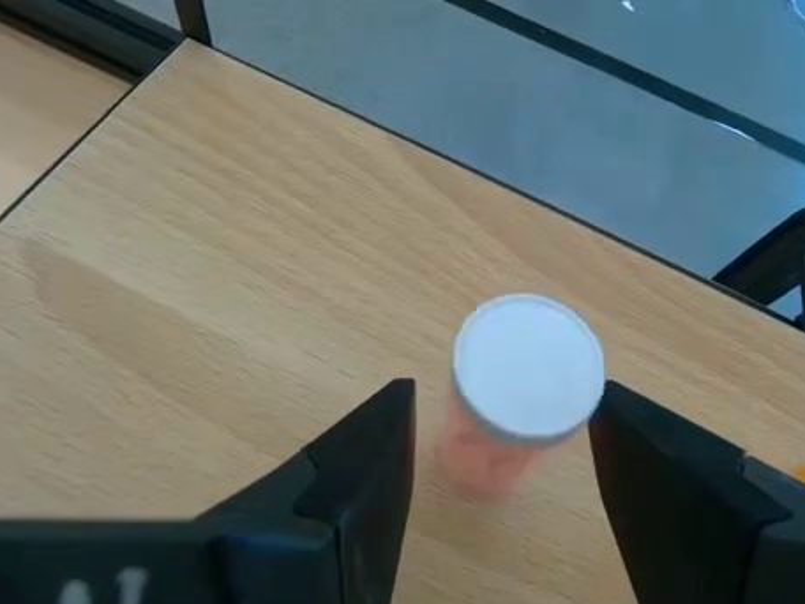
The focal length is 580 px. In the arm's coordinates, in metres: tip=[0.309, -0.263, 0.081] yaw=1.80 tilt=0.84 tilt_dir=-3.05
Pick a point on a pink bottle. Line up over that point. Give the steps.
Pink bottle: at (514, 392)
Spot straight below the gripper: (504, 413)
Gap right in the image ≈ -0.003 m
Gap up in the image ≈ -0.002 m
Image right, in the arm's axes = (cos(yaw), sin(yaw)) = (cos(1.80), sin(1.80)) = (-0.227, 0.974)
Image up, in the arm's axes = (-sin(yaw), cos(yaw)) = (-0.974, -0.227)
Move = gap right × image right + gap up × image up = -0.003 × (-0.227, 0.974) + (-0.002) × (-0.974, -0.227) = (0.003, -0.002) m
Target = tip + move = (0.309, -0.263) + (0.003, -0.002) = (0.312, -0.265) m
Distance to move = √(0.003² + (-0.002)²) = 0.004 m
Already lined up (within 0.02 m)? 0.004 < 0.02, so yes
